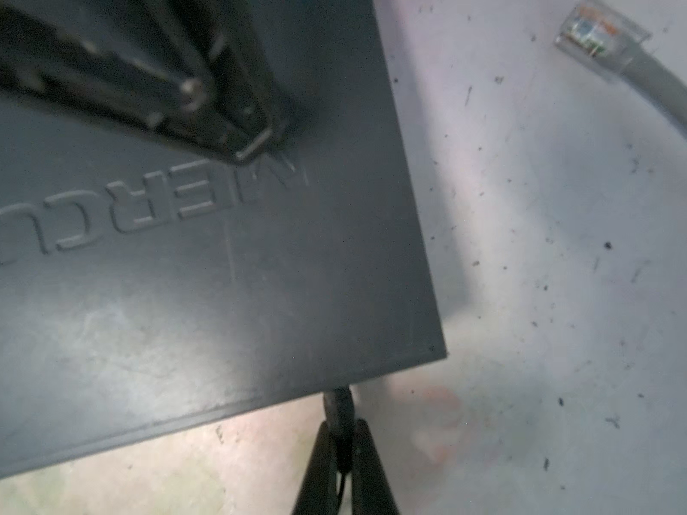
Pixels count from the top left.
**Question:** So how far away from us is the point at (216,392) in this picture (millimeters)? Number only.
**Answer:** 73

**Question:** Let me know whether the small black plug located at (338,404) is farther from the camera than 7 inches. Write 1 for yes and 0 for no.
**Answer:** 0

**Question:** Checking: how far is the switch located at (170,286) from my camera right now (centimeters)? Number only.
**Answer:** 7.5

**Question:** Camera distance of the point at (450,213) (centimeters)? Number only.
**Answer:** 9.9

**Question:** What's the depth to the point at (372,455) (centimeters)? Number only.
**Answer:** 7.7

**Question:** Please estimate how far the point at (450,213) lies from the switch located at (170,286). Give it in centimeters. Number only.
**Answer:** 8.7

